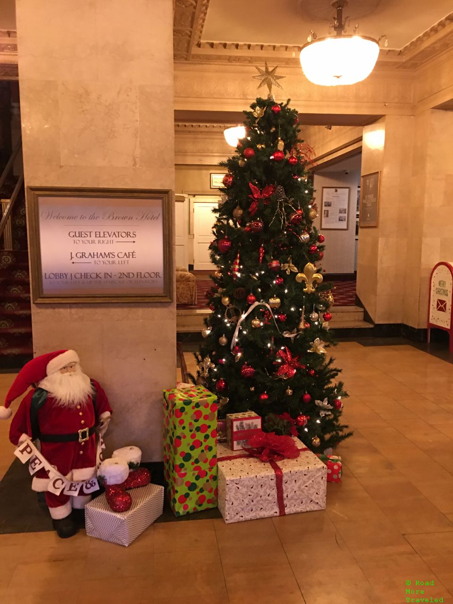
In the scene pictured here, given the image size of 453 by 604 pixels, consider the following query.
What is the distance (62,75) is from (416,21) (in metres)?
4.13

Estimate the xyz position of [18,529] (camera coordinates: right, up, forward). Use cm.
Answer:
(-104, -113, 239)

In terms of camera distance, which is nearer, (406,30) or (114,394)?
(114,394)

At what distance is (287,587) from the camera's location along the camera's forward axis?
202 cm

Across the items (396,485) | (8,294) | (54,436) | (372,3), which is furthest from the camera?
(8,294)

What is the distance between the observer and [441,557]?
2207 millimetres

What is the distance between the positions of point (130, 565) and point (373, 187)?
5.99 metres

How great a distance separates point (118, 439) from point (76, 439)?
0.45m

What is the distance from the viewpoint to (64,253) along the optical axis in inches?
101

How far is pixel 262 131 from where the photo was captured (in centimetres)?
304

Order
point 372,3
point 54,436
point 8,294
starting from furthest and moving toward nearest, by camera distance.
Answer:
point 8,294
point 372,3
point 54,436

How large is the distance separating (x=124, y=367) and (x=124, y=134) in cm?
128

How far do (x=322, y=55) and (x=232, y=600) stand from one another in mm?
4083

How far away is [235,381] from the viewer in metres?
3.07

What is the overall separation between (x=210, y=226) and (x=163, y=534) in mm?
10515

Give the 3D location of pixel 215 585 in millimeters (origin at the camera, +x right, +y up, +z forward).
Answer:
(-45, -1195, 2023)

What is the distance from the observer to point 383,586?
6.63 ft

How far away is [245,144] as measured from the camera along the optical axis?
305 cm

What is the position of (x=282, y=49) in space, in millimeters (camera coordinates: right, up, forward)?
(655, 2962, 5633)

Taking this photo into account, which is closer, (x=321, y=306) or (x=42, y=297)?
(x=42, y=297)

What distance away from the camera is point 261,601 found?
6.36 feet

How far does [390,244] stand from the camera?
6703 mm

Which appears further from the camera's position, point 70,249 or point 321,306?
point 321,306
